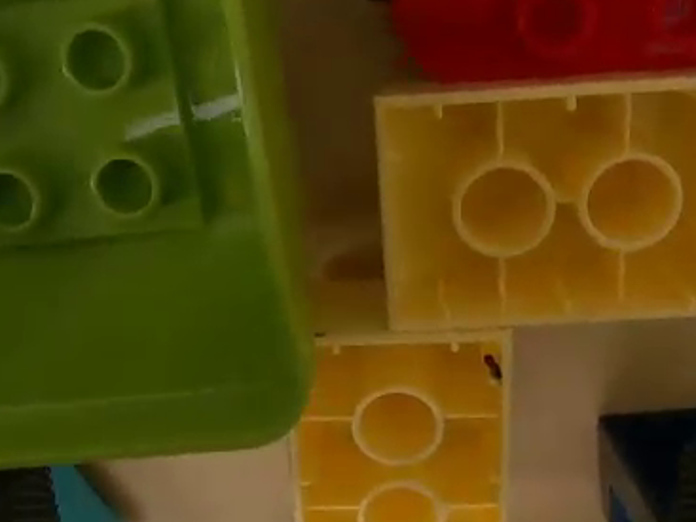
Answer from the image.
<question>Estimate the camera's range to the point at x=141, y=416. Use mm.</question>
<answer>About 85 millimeters</answer>
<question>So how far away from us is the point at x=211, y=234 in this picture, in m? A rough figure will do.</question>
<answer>About 0.11 meters</answer>
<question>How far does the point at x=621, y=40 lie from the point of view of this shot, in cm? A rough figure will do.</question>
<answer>About 9 centimeters</answer>
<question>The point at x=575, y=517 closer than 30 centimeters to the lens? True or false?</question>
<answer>True</answer>
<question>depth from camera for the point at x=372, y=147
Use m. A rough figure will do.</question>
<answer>About 0.12 meters</answer>
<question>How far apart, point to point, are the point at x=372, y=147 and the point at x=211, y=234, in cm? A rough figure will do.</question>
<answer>About 3 centimeters</answer>
